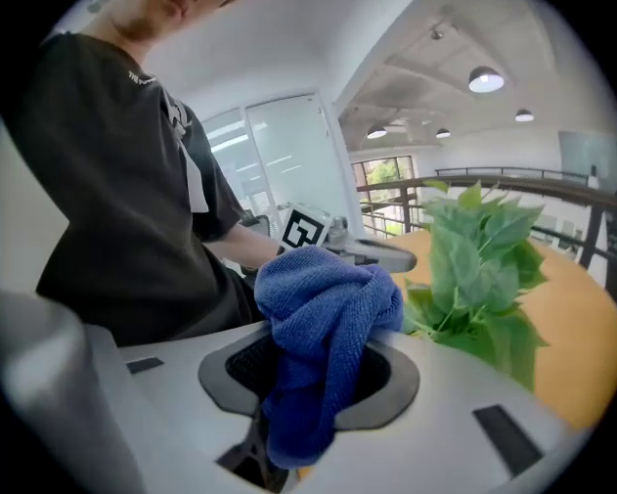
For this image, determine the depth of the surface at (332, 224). The camera is 0.223 m from the surface at (332, 224).
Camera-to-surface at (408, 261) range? Roughly 0.174 m from the viewpoint.
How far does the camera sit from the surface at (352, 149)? Approximately 3.997 m.
